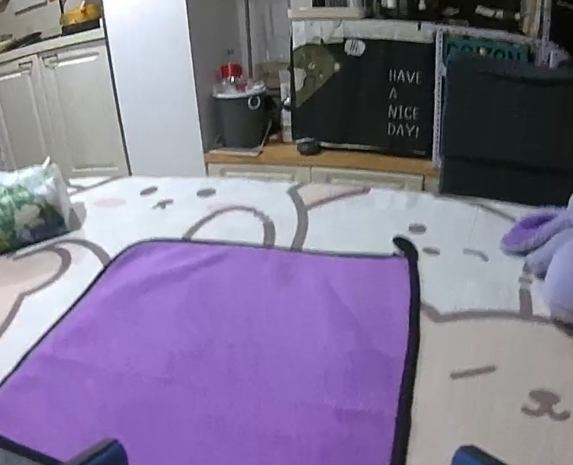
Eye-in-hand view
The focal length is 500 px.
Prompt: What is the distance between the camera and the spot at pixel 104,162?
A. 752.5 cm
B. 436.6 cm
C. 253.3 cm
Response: C

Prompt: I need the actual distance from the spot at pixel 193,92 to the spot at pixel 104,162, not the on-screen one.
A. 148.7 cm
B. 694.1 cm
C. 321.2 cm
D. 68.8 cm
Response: D

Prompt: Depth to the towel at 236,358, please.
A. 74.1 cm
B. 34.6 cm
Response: B

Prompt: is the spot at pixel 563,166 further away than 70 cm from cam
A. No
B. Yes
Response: B

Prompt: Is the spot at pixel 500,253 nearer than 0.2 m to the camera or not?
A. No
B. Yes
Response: A

